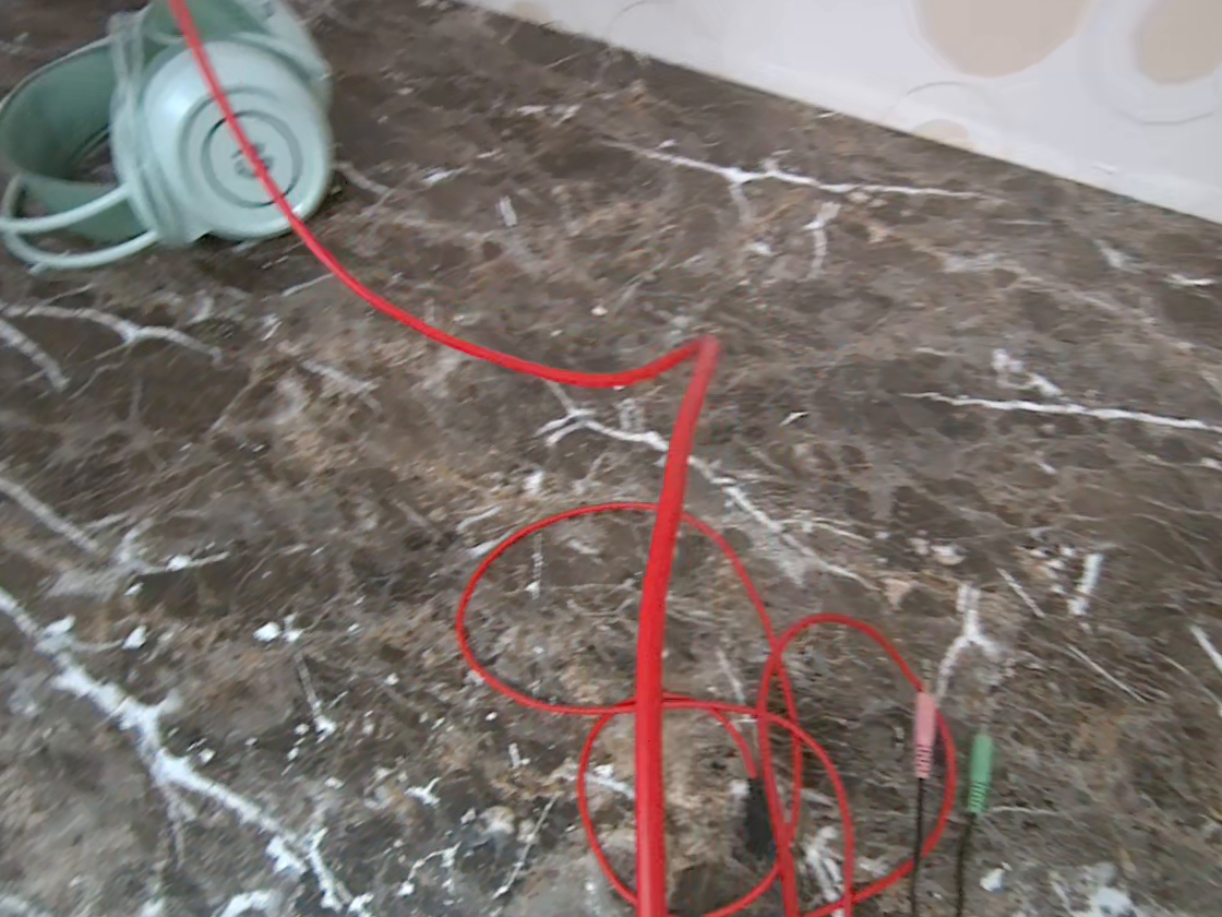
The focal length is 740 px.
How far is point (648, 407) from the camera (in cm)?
42.3
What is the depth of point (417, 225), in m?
0.484
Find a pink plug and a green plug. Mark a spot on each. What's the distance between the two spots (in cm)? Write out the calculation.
Pink plug: pixel (927, 707), depth ≈ 34.8 cm
Green plug: pixel (985, 749), depth ≈ 34.1 cm
Gap in the image plane ≈ 2.9 cm
Depth gap = 34.8 − 34.1 = 0.7 cm
Total distance = √(gap in the image plane² + depth gap²) = √(2.9² + 0.7²) = 3.0 cm
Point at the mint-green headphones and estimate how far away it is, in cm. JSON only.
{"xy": [127, 98], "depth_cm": 40.6}
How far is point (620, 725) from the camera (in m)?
0.342
